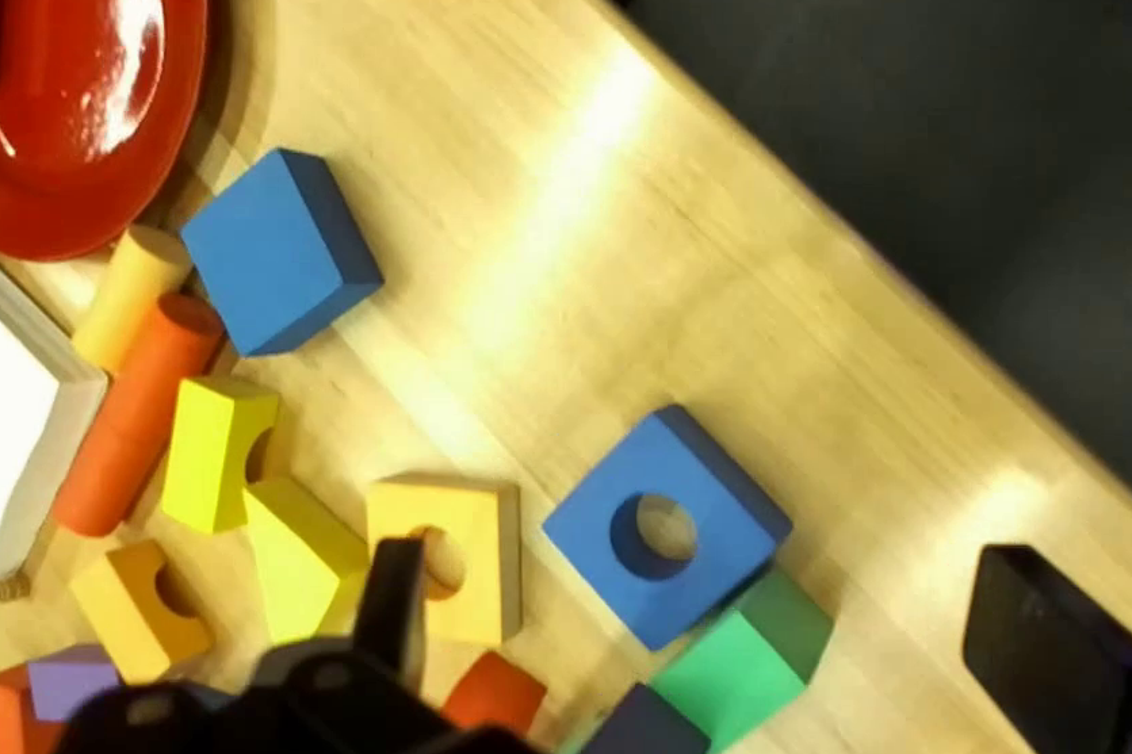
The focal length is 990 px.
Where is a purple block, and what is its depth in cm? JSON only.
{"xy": [643, 751], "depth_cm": 37.4}
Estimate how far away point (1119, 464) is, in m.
1.267
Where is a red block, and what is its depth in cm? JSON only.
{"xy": [494, 691], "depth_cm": 49.4}
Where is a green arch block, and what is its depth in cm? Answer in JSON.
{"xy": [738, 670], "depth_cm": 37.5}
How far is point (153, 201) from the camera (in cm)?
56.8
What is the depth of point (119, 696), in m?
0.104
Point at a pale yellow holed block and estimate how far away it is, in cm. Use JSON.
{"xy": [477, 542], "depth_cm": 47.6}
